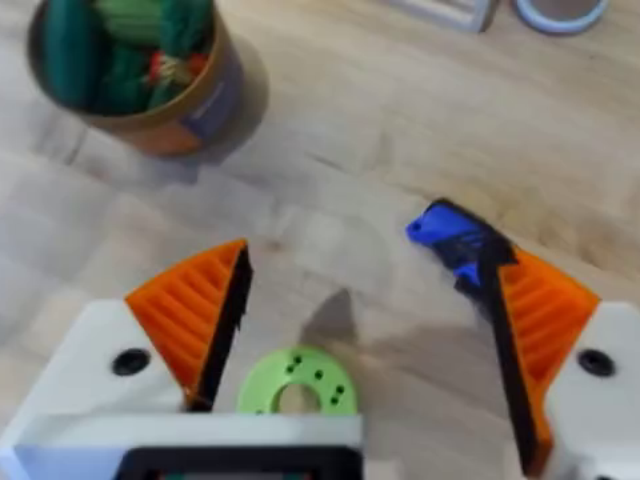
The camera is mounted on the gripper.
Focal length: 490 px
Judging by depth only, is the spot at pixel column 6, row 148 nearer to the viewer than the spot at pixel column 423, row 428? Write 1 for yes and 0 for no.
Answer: 0
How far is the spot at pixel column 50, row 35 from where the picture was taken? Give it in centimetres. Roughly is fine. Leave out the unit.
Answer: 34
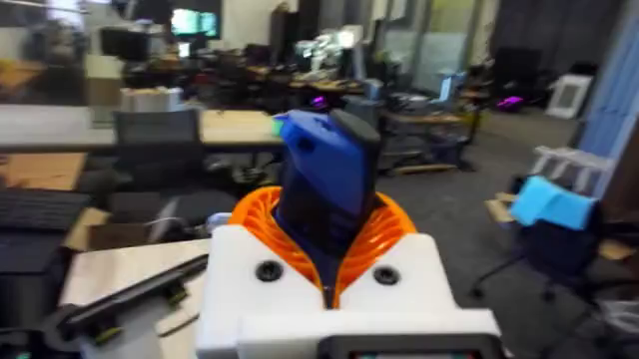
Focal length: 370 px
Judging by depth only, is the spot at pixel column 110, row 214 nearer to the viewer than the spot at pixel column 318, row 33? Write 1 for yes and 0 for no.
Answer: 1
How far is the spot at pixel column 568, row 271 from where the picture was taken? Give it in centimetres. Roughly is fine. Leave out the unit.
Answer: 181
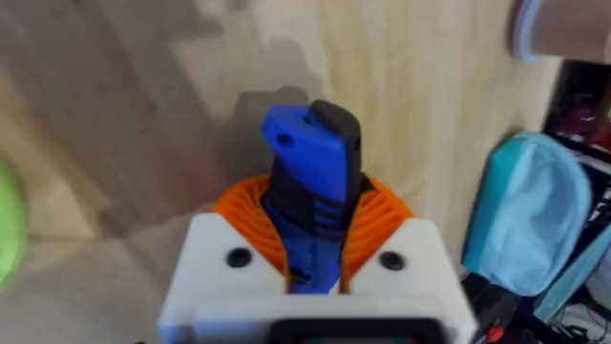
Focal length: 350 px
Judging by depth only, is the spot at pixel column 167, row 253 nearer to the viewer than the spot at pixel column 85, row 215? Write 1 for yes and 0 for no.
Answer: 0
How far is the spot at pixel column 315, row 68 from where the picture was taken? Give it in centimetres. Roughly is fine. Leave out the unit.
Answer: 19
